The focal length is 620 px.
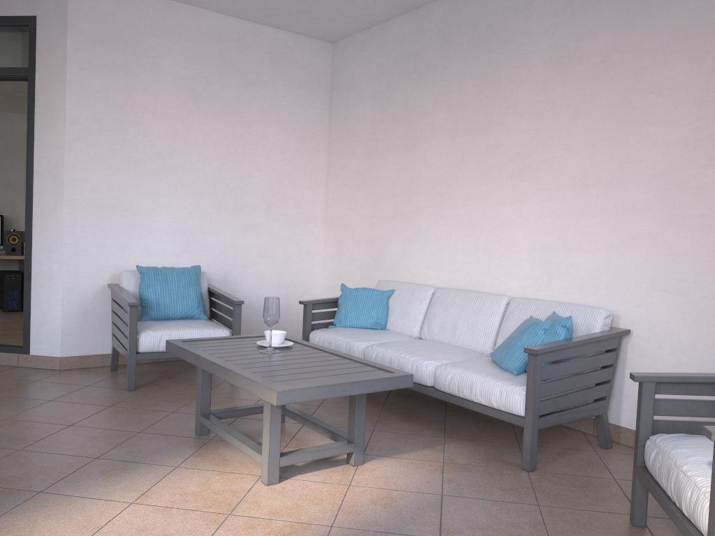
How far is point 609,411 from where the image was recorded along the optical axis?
138 inches

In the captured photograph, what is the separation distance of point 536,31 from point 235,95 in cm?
256

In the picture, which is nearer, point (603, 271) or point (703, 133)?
point (703, 133)

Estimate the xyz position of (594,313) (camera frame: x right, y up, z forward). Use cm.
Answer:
(129, -25, 337)

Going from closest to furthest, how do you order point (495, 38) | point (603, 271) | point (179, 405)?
1. point (603, 271)
2. point (179, 405)
3. point (495, 38)

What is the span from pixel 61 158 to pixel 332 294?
2.54 metres

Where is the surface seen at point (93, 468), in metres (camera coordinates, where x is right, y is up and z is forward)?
(-1.18, -0.90, 2.77)

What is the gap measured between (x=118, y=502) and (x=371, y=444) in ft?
4.28

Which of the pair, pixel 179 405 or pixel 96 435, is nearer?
pixel 96 435

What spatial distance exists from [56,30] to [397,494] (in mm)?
4043

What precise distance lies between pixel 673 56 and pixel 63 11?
4.06 meters

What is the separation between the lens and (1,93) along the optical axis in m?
7.32

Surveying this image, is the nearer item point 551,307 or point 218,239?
point 551,307

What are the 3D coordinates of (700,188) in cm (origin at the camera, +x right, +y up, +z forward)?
(173, 40, 312)

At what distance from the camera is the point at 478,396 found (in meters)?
3.21

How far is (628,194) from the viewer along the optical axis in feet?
11.3

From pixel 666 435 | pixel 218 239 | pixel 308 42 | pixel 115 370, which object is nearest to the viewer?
pixel 666 435

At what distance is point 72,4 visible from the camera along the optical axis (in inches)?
177

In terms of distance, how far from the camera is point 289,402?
95.9 inches

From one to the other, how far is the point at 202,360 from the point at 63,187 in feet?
7.69

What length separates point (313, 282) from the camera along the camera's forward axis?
587cm

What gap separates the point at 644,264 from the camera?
3.35 metres

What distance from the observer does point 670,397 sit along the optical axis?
3.23 metres
